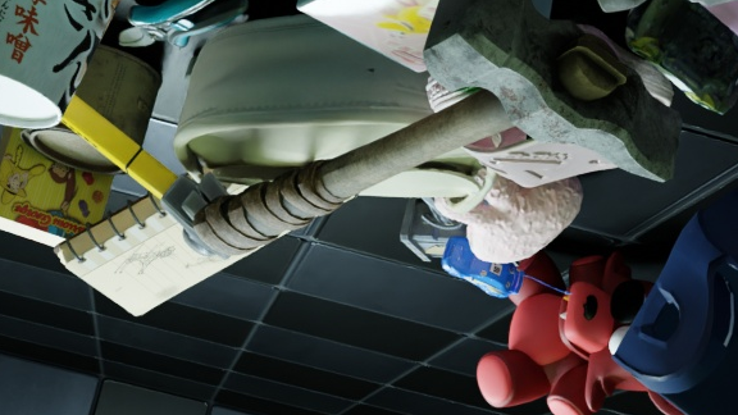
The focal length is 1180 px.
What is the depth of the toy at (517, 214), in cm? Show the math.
Edges: (465, 235), (582, 191)
Real size ≈ 9.6 cm
Size in the image = sqrt((582 - 465)^2 + (235 - 191)^2) = 125 px
Distance from the camera = focal length * real size / size in the image = 1180 * 9.6 / 125 = 90.6 cm
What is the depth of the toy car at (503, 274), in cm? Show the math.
Edges: (443, 249), (565, 294)
Real size ≈ 10.6 cm
Size in the image = sqrt((565 - 443)^2 + (294 - 249)^2) = 130 px
Distance from the camera = focal length * real size / size in the image = 1180 * 10.6 / 130 = 96.2 cm
